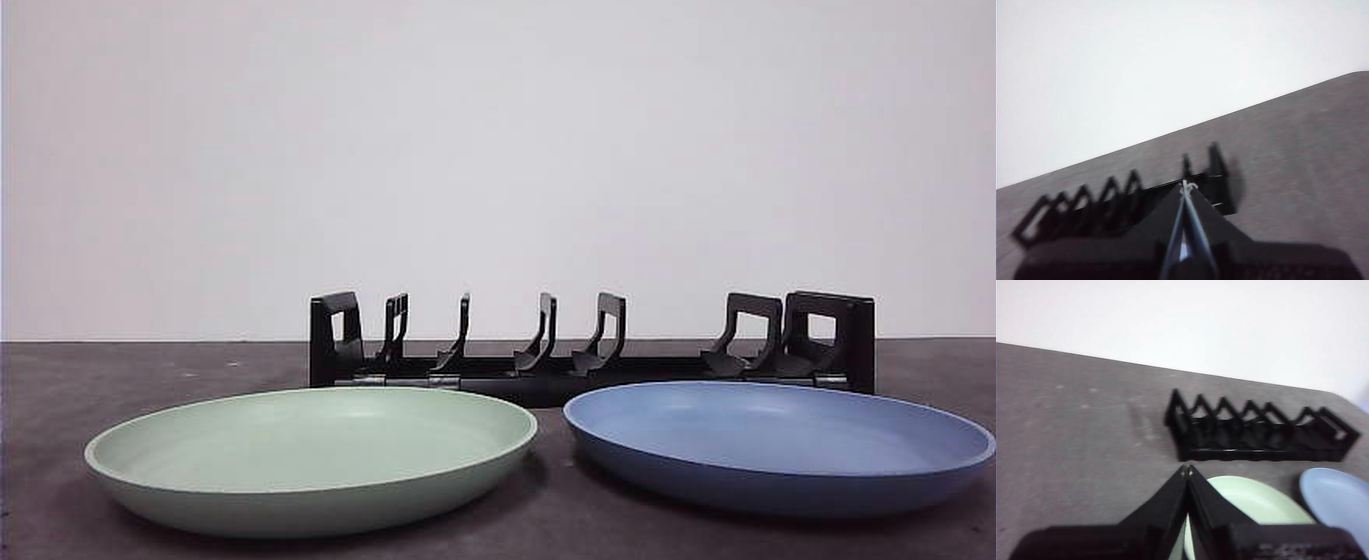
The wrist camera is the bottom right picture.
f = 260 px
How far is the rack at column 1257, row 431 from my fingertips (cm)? 44.1 centimeters
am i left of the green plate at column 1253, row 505 Yes
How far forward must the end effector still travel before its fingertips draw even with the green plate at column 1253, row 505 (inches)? 8.0 inches
